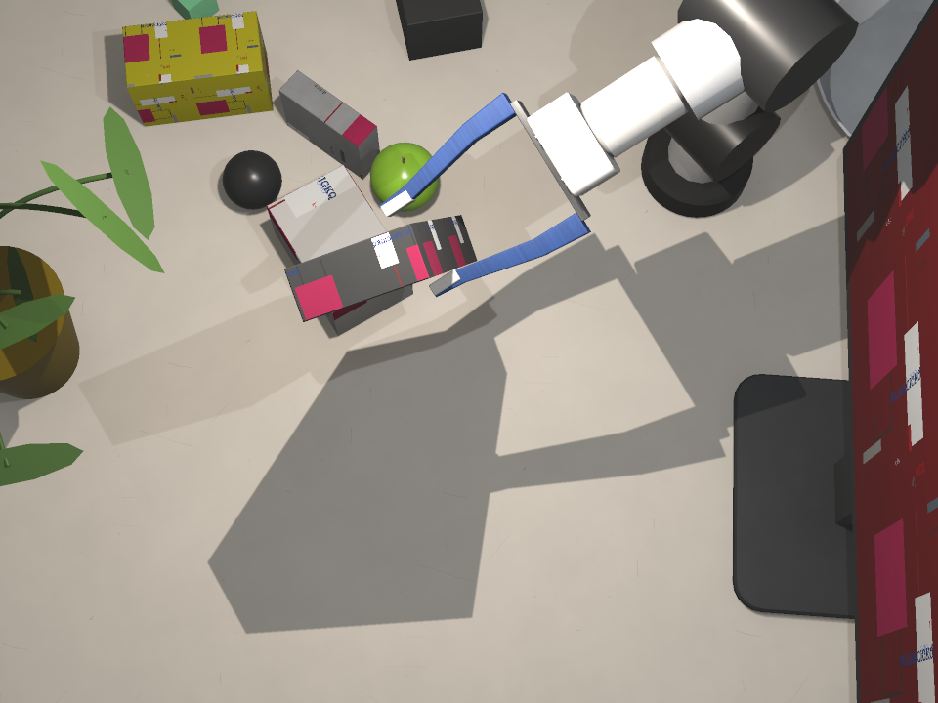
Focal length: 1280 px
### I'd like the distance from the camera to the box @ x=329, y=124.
about 120.5 cm

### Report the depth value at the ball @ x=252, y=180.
about 120.3 cm

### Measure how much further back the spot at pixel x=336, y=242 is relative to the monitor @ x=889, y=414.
about 18.5 cm

